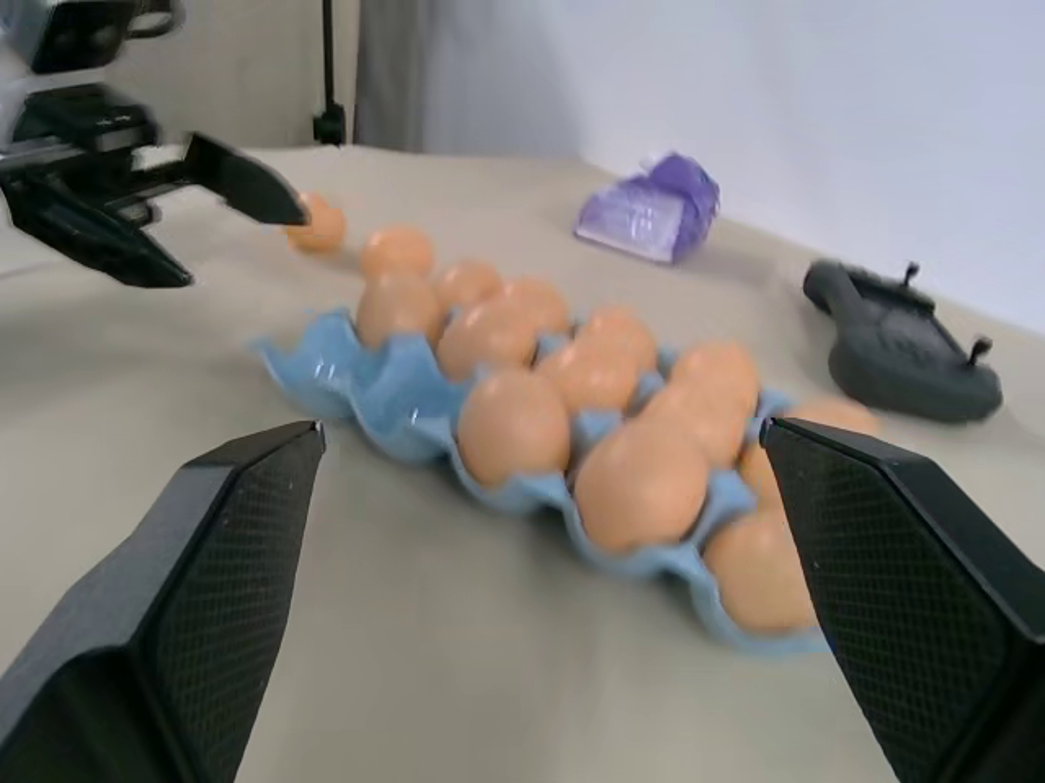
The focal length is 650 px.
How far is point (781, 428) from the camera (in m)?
0.097
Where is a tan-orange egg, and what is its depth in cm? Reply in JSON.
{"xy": [513, 424], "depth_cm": 22.0}
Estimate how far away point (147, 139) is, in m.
0.296
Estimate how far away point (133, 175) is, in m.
0.295
